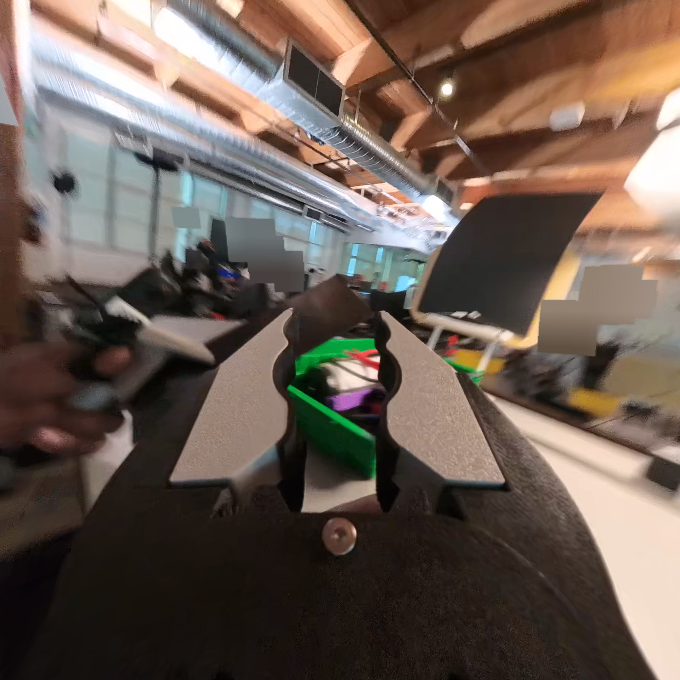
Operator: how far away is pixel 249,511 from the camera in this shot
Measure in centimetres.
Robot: 6.4 centimetres
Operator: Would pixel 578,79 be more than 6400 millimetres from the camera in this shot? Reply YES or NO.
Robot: NO
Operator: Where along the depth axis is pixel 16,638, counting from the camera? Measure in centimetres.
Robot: 15.1 centimetres
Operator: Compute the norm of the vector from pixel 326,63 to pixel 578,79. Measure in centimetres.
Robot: 254.4 centimetres
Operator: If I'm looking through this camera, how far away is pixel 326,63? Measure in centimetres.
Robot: 322.2 centimetres
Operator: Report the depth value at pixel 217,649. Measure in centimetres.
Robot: 3.9 centimetres
